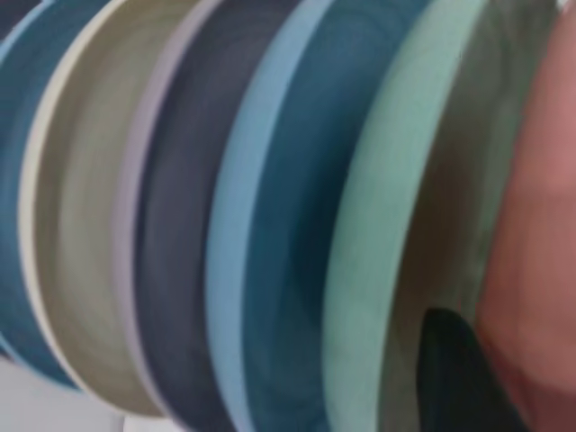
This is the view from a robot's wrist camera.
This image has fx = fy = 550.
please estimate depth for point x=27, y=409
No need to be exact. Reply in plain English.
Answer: Point x=27, y=409 lies at roughly 44 cm from the camera.
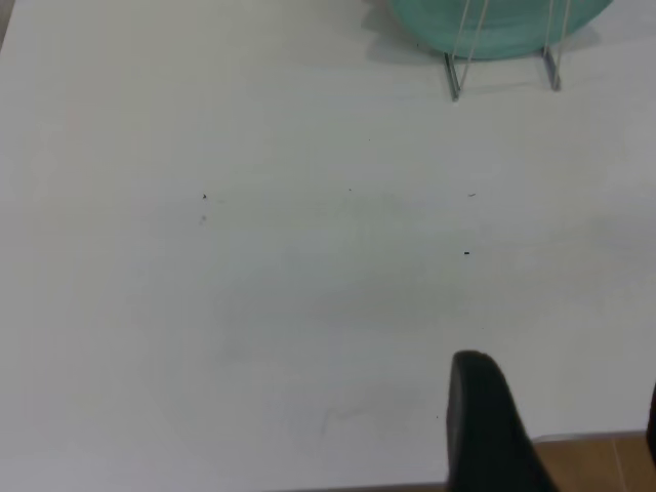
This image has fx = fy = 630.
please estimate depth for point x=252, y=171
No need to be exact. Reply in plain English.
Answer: Point x=252, y=171 lies at roughly 52 cm from the camera.
